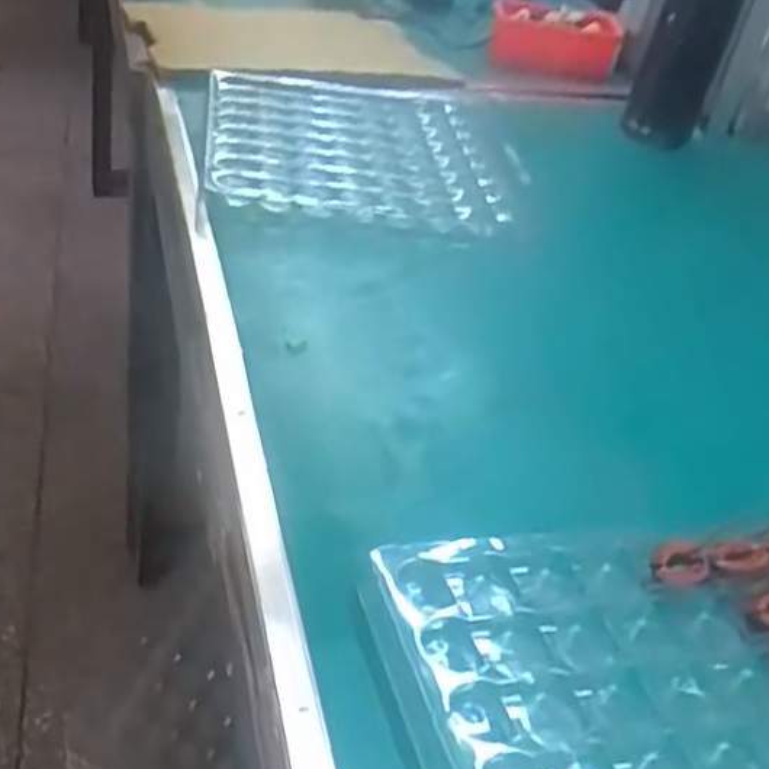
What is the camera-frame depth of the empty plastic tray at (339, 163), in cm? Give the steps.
Edges: (202, 161), (514, 194)
Real span across the view ≈ 29.8 cm
Span in pixels = √((514 − 202)² + (194 − 161)²) = 314 px
Focal length ≈ 950 px
Depth = focal length × real span / span in pixels = 950 × 29.8 / 314 = 90.2 cm
